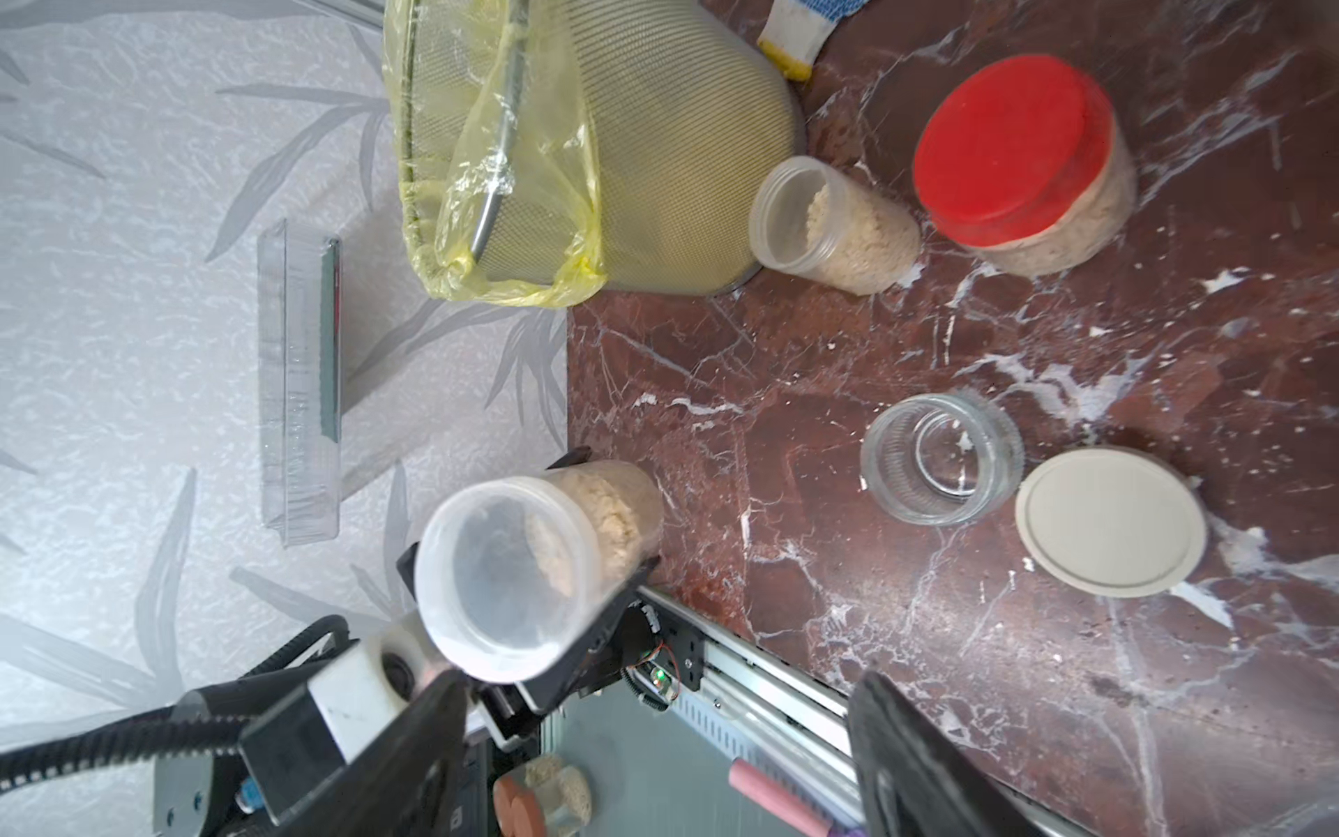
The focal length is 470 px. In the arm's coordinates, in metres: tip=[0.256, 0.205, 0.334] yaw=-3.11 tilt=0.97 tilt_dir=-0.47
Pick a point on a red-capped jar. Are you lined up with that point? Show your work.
Red-capped jar: at (1020, 169)
Where the gripper would land, going straight down: (1061, 496)
Offset right in the picture ≈ 0.005 m (measured in the arm's xy plane; from this camera angle, the point appears left of the landing spot)
Offset up in the picture ≈ 0.147 m
Picture right, in the arm's axes = (cos(yaw), sin(yaw)) = (cos(-3.11), sin(-3.11)) = (-1.000, -0.032)
Picture up, in the arm's axes = (-sin(yaw), cos(yaw)) = (0.032, -1.000)
Move = offset right * picture right + offset up * picture up = 0.005 * (-1.000, -0.032) + 0.147 * (0.032, -1.000) = (0.000, -0.147) m
Target = tip + move = (0.256, 0.205) + (0.000, -0.147) = (0.256, 0.058) m
Length of the move = sqrt(0.000^2 + (-0.147)^2) = 0.147 m
Lined up (within 0.02 m)? 0.147 >= 0.02, so no
